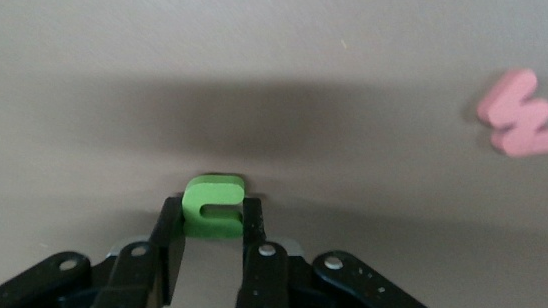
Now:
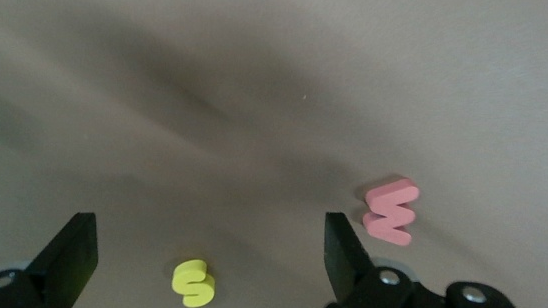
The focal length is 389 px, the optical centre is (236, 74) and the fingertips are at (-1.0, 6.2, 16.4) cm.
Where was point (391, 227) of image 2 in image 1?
[531, 132]
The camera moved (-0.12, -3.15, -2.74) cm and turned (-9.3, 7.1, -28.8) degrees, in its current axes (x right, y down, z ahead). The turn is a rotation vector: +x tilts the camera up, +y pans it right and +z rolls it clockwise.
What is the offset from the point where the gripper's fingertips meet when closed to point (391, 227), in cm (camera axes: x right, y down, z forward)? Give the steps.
Match in image 1: (531, 132)
Lens distortion: small
Without the rotation = (531, 132) rotated by (9.3, -7.1, 28.8) degrees = (413, 178)
Disparity in y = 178 − 227 = -49 px
Pixels from centre = 178 − 74 = 104 px
Depth = (focal length × move down − pixels from centre × move ahead) / disparity = (389 × (-3.15) − 104 × (-2.74)) / (-49) = (-1225.35 − (-284.96)) / (-49) = -940.39 / (-49) = 19.2 cm
Right of the camera ≈ 7.8 cm
Down from the camera ≈ 7.7 cm
Offset = (right, down, depth) − fingertips = (7.8, 7.7, 19.2) − (-1.0, 6.2, 16.4) = (8.8, 1.5, 2.8) cm
Would closing now pinch that exact spot? no
